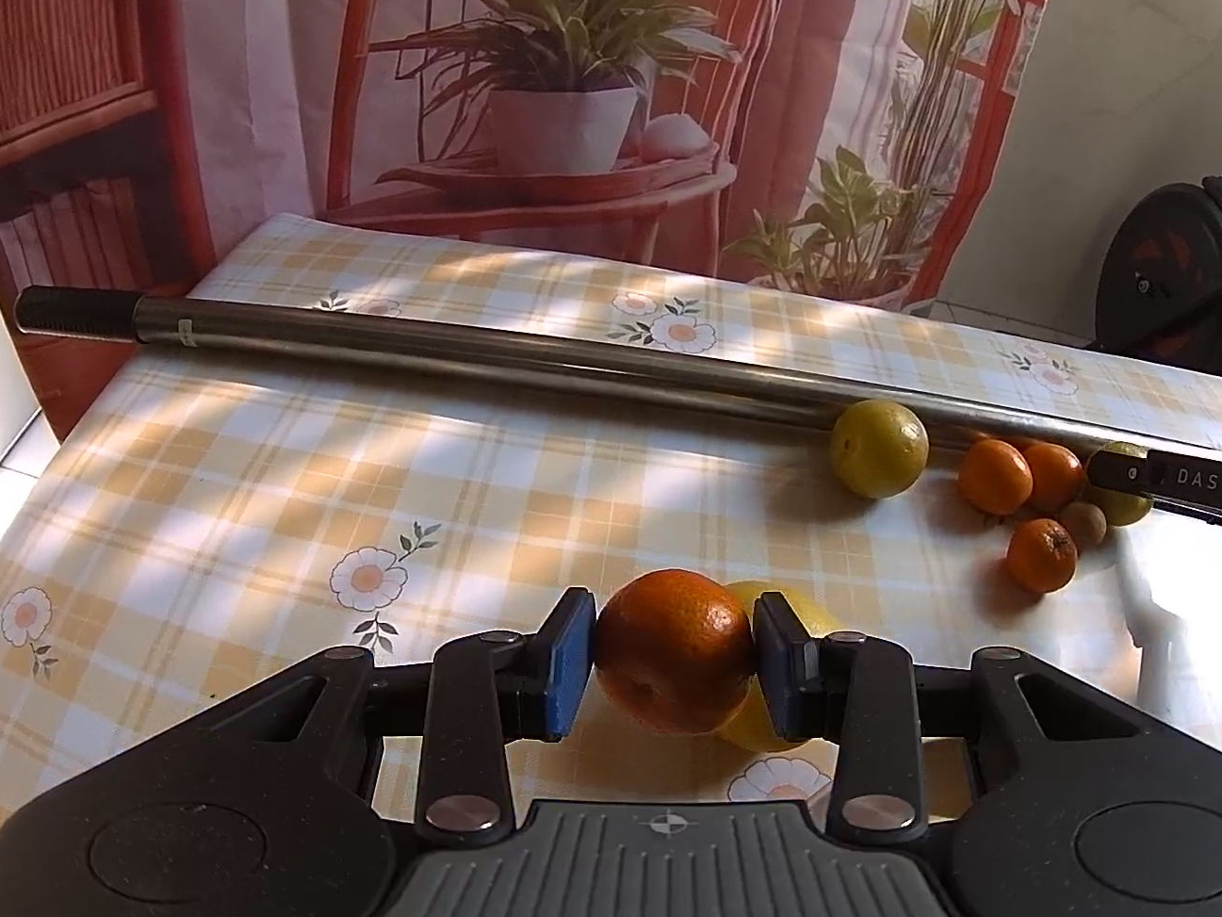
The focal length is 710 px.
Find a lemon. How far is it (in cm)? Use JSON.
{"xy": [879, 441], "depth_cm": 31.2}
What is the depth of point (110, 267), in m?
0.420
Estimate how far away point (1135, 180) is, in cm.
122.9
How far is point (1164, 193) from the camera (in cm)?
109.0
